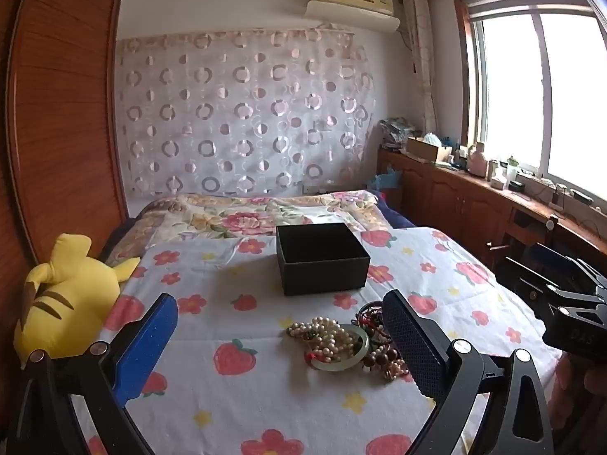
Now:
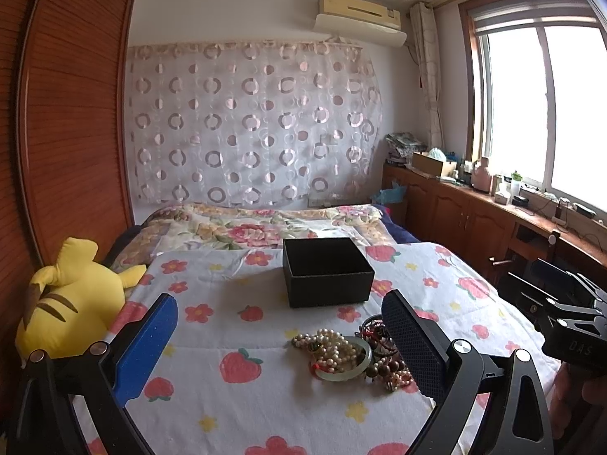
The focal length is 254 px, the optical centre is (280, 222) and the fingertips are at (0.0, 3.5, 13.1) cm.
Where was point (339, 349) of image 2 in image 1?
[335, 337]
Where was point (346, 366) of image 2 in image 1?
[342, 356]
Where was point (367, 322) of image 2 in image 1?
[364, 309]
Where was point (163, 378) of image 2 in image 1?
[157, 372]
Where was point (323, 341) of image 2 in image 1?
[319, 330]
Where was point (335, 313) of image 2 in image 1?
[330, 300]
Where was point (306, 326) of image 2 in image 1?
[301, 314]
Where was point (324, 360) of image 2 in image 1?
[320, 349]
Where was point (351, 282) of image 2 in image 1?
[346, 268]
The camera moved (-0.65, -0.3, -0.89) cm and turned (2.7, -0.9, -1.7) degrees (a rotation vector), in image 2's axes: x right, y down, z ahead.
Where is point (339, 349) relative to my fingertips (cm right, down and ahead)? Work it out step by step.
Match in image 1: (335, 337)
Lens distortion: too large to triangulate
Depth by eye ~ 27.0 cm
Right of the camera ~ 7.1 cm
Down from the camera ~ 15.1 cm
From the fingertips = (right, down, depth) - fingertips = (7.1, 15.1, 27.0) - (0.0, 3.5, 13.1) = (7.1, 11.6, 13.9) cm
Is that point where the fingertips would close? no
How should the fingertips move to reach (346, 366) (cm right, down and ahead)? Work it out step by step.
Match in image 1: (342, 356)
Lens distortion: too large to triangulate
Depth by eye ~ 25.4 cm
Right of the camera ~ 7.7 cm
Down from the camera ~ 16.8 cm
From the fingertips = (right, down, depth) - fingertips = (7.7, 16.8, 25.4) - (0.0, 3.5, 13.1) = (7.7, 13.3, 12.3) cm
Is that point where the fingertips would close? no
